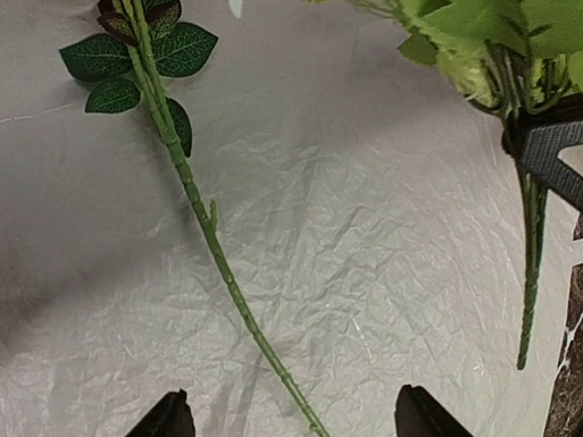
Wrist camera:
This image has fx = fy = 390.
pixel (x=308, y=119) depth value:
0.22 m
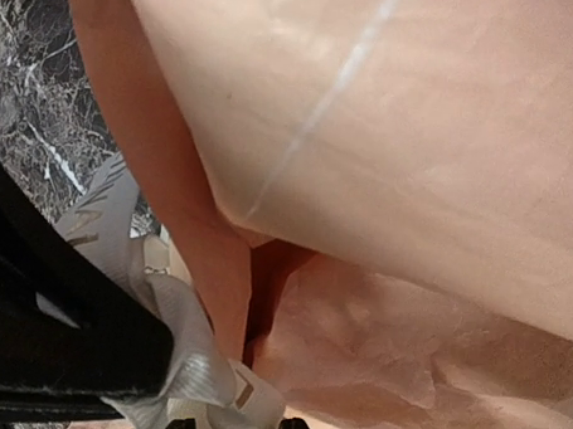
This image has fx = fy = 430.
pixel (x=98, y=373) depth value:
0.06 m
